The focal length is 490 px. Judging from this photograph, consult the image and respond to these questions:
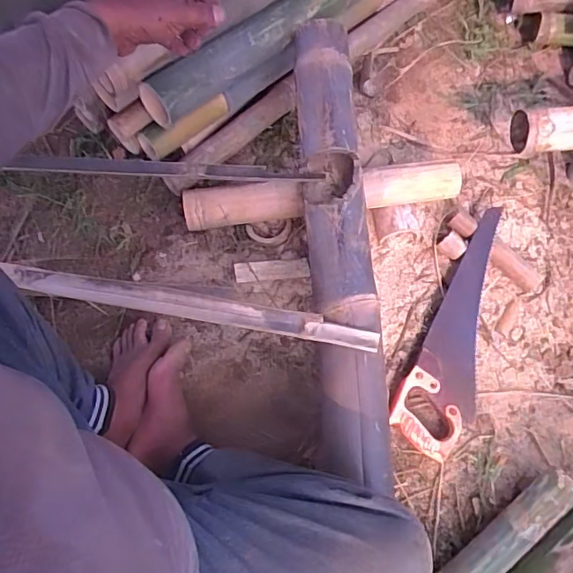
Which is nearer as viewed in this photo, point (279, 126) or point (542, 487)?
point (542, 487)

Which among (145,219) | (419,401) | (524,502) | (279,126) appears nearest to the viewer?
(524,502)

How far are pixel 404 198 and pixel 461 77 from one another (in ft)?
1.59

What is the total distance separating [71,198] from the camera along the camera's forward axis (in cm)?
90.7

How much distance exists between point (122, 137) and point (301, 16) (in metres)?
0.38

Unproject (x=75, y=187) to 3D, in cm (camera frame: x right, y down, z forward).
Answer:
(-39.1, -18.3, 91.2)

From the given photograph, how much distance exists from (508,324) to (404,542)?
500 mm

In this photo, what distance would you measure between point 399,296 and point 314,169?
27.7cm

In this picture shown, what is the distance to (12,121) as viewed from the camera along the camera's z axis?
43.5 centimetres

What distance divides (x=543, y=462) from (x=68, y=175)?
37.79 inches

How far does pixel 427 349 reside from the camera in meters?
0.83

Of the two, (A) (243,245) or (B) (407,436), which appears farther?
(A) (243,245)

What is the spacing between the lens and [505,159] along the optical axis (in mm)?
1047

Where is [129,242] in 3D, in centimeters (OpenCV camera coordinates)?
(-28.7, -8.0, 89.8)

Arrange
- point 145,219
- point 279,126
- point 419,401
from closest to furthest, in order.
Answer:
point 419,401 → point 145,219 → point 279,126

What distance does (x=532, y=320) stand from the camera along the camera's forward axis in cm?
90.2

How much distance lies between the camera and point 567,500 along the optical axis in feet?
2.37

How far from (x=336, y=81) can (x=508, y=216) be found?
44.5cm

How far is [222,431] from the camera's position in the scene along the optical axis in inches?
31.67

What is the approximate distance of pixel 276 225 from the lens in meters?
0.92

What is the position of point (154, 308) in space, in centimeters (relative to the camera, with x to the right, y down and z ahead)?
(-19.9, 3.4, 74.4)

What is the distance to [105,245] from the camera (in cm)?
89.7
